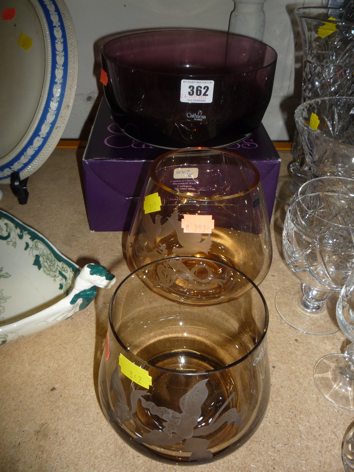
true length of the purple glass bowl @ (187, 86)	17.8 cm
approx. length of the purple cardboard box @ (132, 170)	22.2 cm
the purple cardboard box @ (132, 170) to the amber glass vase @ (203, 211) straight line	12.7 cm
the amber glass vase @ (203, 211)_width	13.0 cm
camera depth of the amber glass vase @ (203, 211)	58.4 cm
